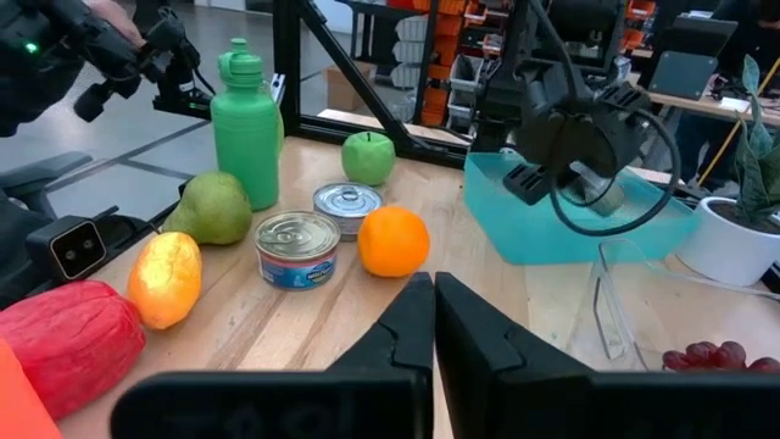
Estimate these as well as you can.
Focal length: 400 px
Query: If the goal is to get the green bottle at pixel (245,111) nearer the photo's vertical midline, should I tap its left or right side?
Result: Left
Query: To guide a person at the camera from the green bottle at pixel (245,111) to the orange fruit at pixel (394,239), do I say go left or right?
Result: Right
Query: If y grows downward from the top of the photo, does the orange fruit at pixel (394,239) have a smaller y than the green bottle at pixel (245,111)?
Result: No
